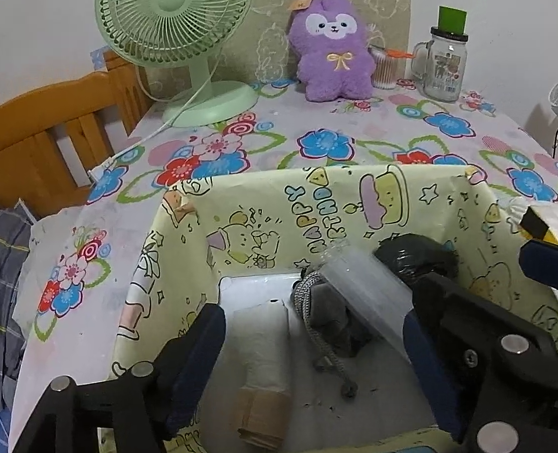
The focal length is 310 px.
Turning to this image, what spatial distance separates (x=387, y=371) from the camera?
17.0 cm

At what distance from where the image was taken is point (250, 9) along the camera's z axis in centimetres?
48.4

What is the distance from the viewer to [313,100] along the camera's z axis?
488mm

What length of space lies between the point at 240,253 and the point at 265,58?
502mm

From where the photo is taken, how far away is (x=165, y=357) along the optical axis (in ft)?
0.266

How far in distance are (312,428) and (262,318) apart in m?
0.077

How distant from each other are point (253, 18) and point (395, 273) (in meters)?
0.557

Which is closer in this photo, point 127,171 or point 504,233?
point 504,233

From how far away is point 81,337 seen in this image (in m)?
0.210

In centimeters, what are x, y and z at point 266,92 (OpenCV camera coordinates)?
(-2.9, -25.3, 54.3)

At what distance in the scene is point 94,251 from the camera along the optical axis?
0.281 metres

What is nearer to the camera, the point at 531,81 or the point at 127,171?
the point at 127,171

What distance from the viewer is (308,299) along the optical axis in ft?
0.531

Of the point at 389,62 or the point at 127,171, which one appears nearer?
the point at 127,171

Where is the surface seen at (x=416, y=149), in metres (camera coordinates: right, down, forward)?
(0.177, -0.102, 0.364)

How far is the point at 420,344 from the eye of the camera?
0.263 feet

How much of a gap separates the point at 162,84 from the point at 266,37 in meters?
0.238

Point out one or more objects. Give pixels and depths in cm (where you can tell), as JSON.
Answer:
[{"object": "clear plastic pack", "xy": [369, 294]}, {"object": "yellow cartoon-paper box", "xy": [308, 209], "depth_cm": 18.4}, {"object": "purple plush toy", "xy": [334, 49], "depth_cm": 44.2}, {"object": "green desk fan", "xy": [173, 10], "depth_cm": 29.6}, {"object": "glass jar mug", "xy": [443, 64]}]
